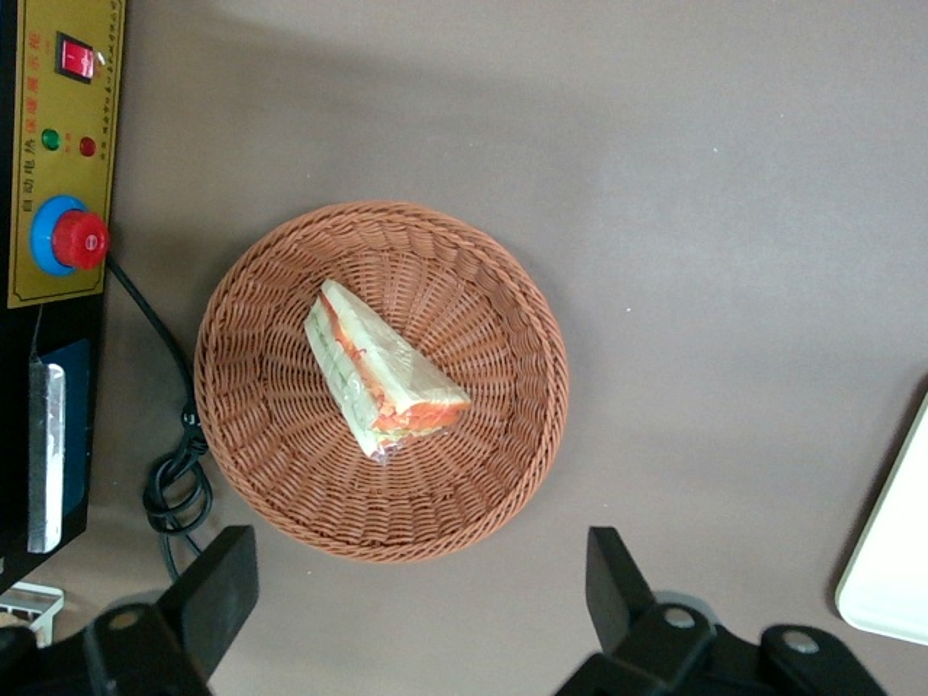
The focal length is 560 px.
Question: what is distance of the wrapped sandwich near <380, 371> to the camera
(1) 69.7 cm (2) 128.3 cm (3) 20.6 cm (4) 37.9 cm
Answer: 4

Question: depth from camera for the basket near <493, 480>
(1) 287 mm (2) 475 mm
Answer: 2

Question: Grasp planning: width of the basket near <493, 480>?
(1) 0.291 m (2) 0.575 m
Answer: 1

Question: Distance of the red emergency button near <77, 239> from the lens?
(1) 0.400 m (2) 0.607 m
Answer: 1

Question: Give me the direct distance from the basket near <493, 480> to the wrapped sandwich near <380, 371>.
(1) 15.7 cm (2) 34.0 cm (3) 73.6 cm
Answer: 1

